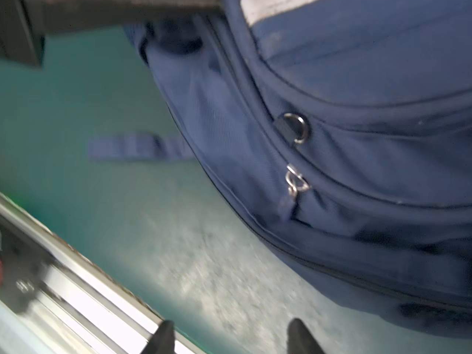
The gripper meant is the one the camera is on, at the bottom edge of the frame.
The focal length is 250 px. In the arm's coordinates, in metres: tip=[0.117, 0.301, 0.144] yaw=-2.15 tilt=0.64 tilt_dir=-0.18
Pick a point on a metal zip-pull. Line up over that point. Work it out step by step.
Metal zip-pull: at (298, 185)
Spot straight below the gripper: (267, 270)
Offset right in the image ≈ 0.030 m
Offset up in the image ≈ 0.062 m
Image right, in the arm's axes = (cos(yaw), sin(yaw)) = (cos(-2.15), sin(-2.15)) = (-0.547, -0.837)
Image up, in the arm's axes = (-sin(yaw), cos(yaw)) = (0.837, -0.547)
Move = offset right × image right + offset up × image up = 0.030 × (-0.547, -0.837) + 0.062 × (0.837, -0.547) = (0.035, -0.059) m
Goal = tip + move = (0.117, 0.301) + (0.035, -0.059) = (0.152, 0.242) m
Length of the move = √(0.035² + (-0.059)²) = 0.069 m
Already lined up (within 0.02 m)? 0.069 ≥ 0.02, so no
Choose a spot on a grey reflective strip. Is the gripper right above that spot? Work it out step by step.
Grey reflective strip: at (274, 0)
Spot straight below the gripper: (267, 270)
Offset right in the image ≈ 0.023 m
Offset up in the image ≈ 0.124 m
Image right, in the arm's axes = (cos(yaw), sin(yaw)) = (cos(-2.15), sin(-2.15)) = (-0.547, -0.837)
Image up, in the arm's axes = (-sin(yaw), cos(yaw)) = (0.837, -0.547)
Move = offset right × image right + offset up × image up = 0.023 × (-0.547, -0.837) + 0.124 × (0.837, -0.547) = (0.091, -0.087) m
Goal = tip + move = (0.117, 0.301) + (0.091, -0.087) = (0.208, 0.214) m
Length of the move = √(0.091² + (-0.087)²) = 0.126 m
Lined up (within 0.02 m)? 0.126 ≥ 0.02, so no
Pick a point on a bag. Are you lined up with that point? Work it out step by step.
Bag: at (372, 103)
Spot straight below the gripper: (267, 270)
Offset right in the image ≈ 0.061 m
Offset up in the image ≈ 0.086 m
Image right, in the arm's axes = (cos(yaw), sin(yaw)) = (cos(-2.15), sin(-2.15)) = (-0.547, -0.837)
Image up, in the arm's axes = (-sin(yaw), cos(yaw)) = (0.837, -0.547)
Move = offset right × image right + offset up × image up = 0.061 × (-0.547, -0.837) + 0.086 × (0.837, -0.547) = (0.039, -0.098) m
Goal = tip + move = (0.117, 0.301) + (0.039, -0.098) = (0.156, 0.203) m
Length of the move = √(0.039² + (-0.098)²) = 0.105 m
Lined up (within 0.02 m)? 0.105 ≥ 0.02, so no
